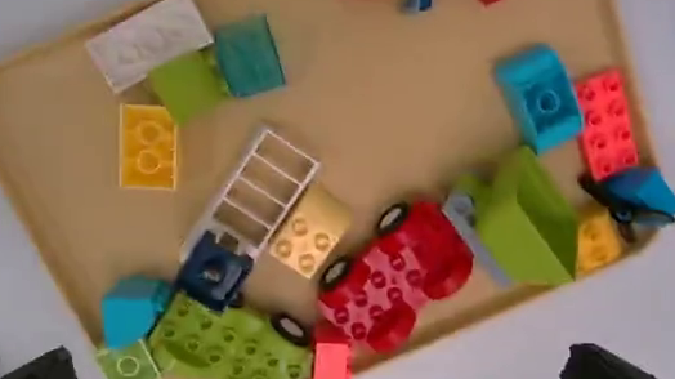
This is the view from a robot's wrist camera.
[request] Between the chunky green plastic block at pixel (x=526, y=222) and the rectangular yellow plastic block at pixel (x=148, y=129), which one is actually bigger?
[A] the chunky green plastic block
[B] the rectangular yellow plastic block
[reply] [A]
[request] Across the image, toward the light blue block at pixel (x=532, y=77), which way does the rectangular yellow plastic block at pixel (x=148, y=129) need to go? Left or right?
[A] right
[B] left
[reply] [A]
[request] The rectangular yellow plastic block at pixel (x=148, y=129) is the goal: which vertical direction on screen gets the chunky green plastic block at pixel (x=526, y=222) there?
[A] down
[B] up
[reply] [B]
[request] For the chunky green plastic block at pixel (x=526, y=222), the stationary target, which direction must the rectangular yellow plastic block at pixel (x=148, y=129) be moved horizontally in the image?
[A] left
[B] right
[reply] [B]
